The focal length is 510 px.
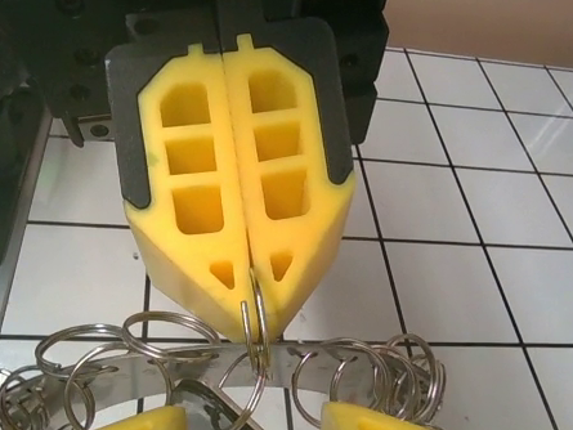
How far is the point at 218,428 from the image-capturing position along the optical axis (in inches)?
4.63

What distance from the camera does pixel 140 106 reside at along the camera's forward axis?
110 mm

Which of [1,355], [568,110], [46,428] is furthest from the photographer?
[568,110]

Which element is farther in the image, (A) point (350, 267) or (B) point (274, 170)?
(A) point (350, 267)

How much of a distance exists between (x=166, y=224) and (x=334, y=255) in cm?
4.0

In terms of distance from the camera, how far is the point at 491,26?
2.367 feet

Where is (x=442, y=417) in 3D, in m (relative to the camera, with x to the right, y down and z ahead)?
(0.111, 0.145, 0.363)

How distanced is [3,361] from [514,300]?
1.329ft

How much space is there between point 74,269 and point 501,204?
0.406 meters

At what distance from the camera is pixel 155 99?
0.362 ft

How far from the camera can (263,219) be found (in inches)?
4.23

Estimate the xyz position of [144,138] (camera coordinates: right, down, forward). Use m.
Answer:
(-0.031, -0.016, 0.108)

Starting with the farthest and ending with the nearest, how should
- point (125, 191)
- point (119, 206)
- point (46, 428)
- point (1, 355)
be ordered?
point (119, 206)
point (1, 355)
point (46, 428)
point (125, 191)

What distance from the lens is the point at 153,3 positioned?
0.405 feet

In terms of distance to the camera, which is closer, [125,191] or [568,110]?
[125,191]

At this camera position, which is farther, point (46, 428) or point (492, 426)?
point (492, 426)

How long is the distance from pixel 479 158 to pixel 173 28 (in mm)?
502

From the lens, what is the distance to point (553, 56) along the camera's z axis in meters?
0.772

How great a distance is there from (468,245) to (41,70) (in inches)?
16.55

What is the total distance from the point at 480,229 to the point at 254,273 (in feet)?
1.420

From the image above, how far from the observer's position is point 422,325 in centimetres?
41.0

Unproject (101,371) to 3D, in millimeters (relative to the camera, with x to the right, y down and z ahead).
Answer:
(-48, 40, 125)

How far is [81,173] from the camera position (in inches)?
16.97
